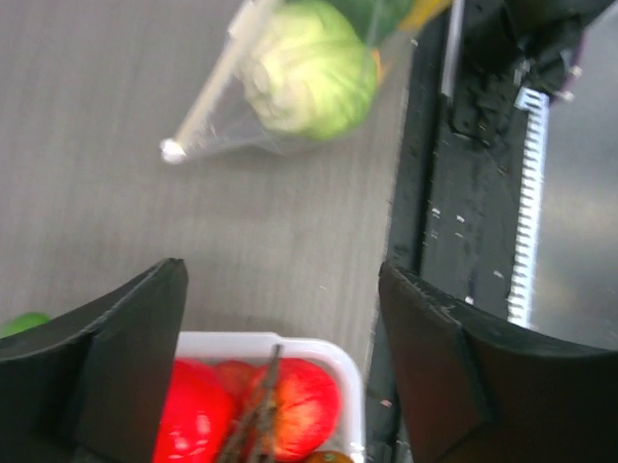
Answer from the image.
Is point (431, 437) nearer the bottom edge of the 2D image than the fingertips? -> yes
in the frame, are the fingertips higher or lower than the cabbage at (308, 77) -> lower
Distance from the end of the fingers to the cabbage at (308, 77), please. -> about 5.6 inches
